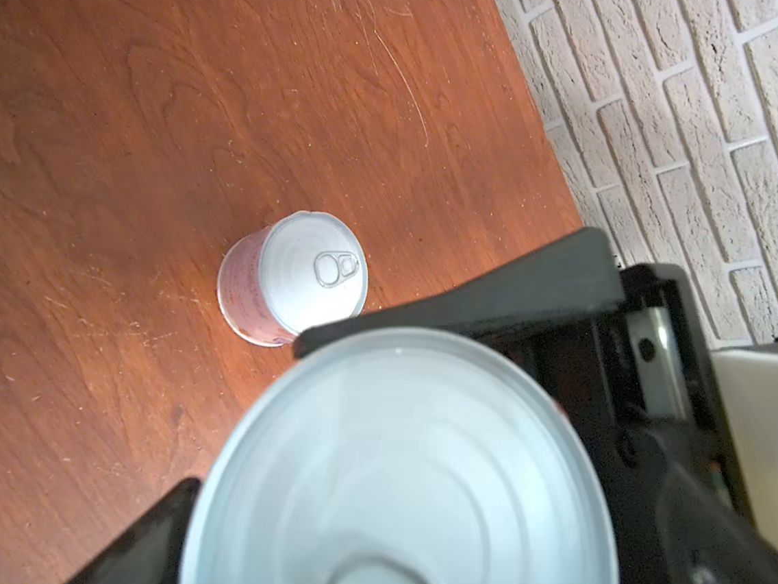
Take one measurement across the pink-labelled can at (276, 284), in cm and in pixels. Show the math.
Physical size ≈ 9.4 cm
Edge pixels: (221, 309), (361, 248)
Size in pixels = √((361 - 221)² + (309 - 248)²) = 153 px
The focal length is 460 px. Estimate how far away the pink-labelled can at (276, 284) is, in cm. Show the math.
Depth = focal length · physical size / size in pixels = 460 · 9.4 / 153 = 28.3 cm
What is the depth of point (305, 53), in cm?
38.8
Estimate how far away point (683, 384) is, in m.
0.117
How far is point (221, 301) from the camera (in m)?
0.296
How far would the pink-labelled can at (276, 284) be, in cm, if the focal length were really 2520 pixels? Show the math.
Depth = focal length · physical size / size in pixels = 2520 · 9.4 / 153 = 154.8 cm
